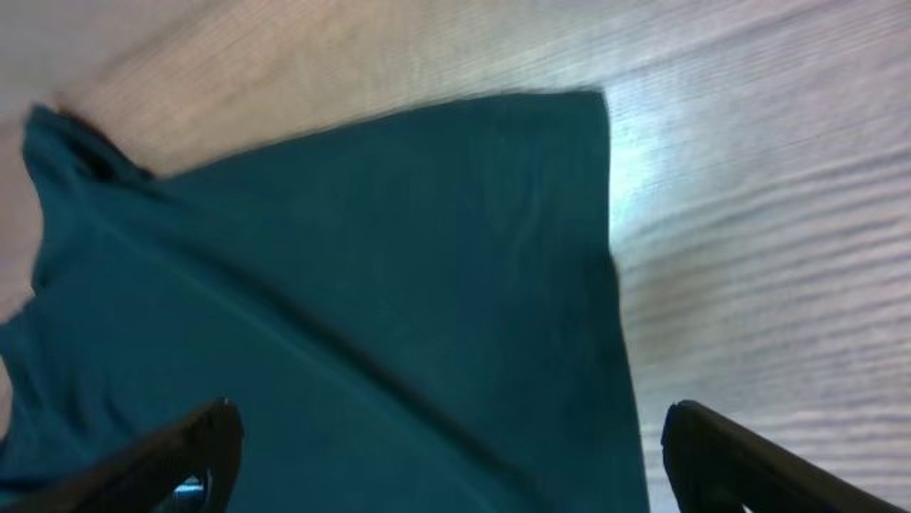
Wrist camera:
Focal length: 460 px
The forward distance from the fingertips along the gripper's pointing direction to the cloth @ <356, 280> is 8.7 inches.
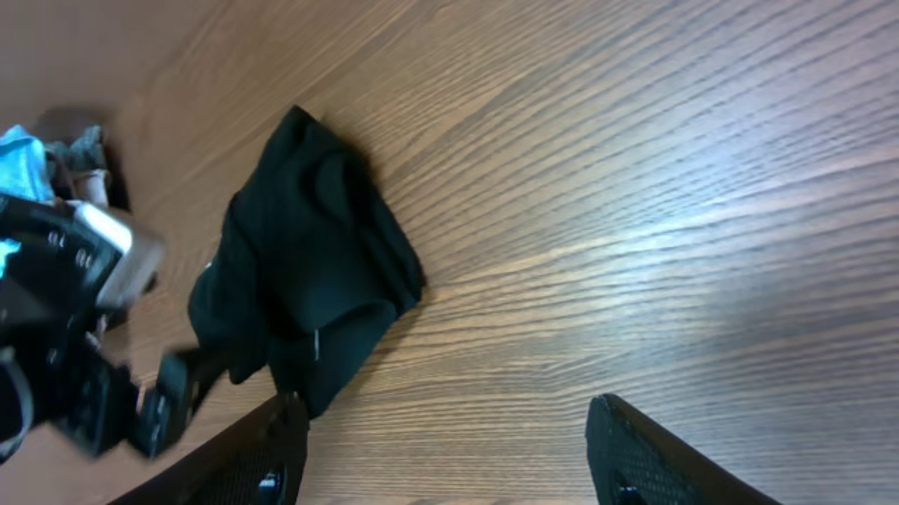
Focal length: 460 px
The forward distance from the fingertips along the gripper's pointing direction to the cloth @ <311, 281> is 10.4 inches.
